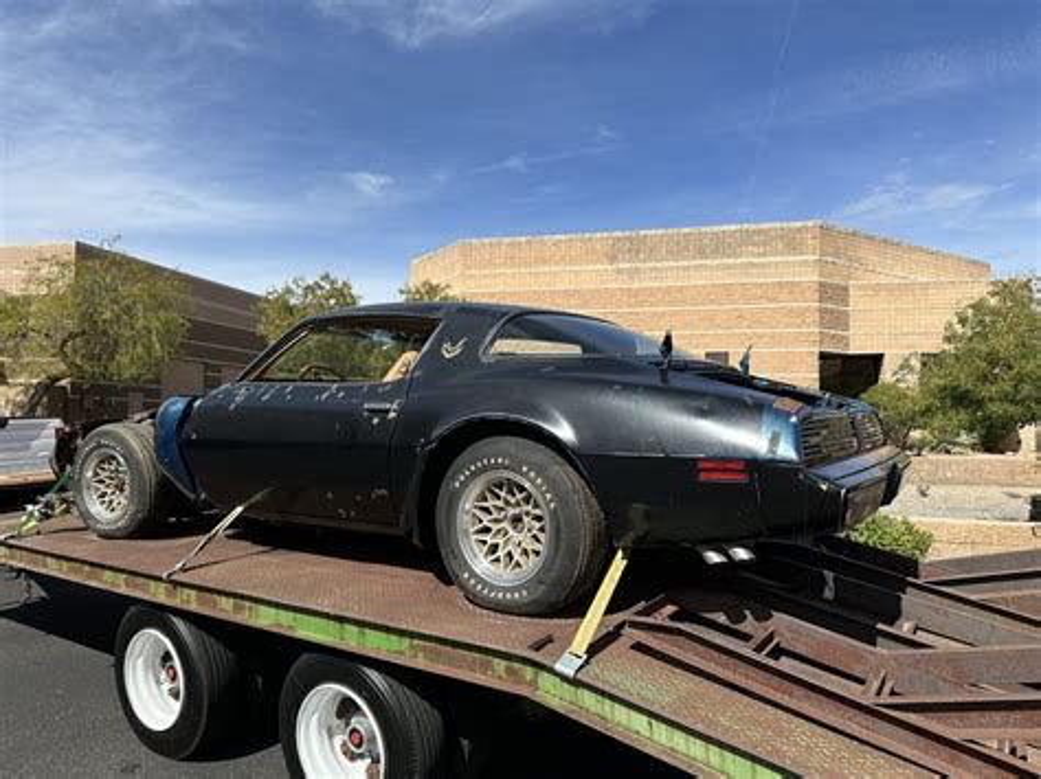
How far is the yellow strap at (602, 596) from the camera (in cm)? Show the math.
Endpoints: (627, 549), (575, 656)
True span: about 39.4 cm
Span in pixels = sqrt((627 - 575)^2 + (656 - 549)^2) = 119 px
Focal length: about 840 px
Distance = focal length * true span / span in pixels = 840 * 39.4 / 119 = 278.1 cm
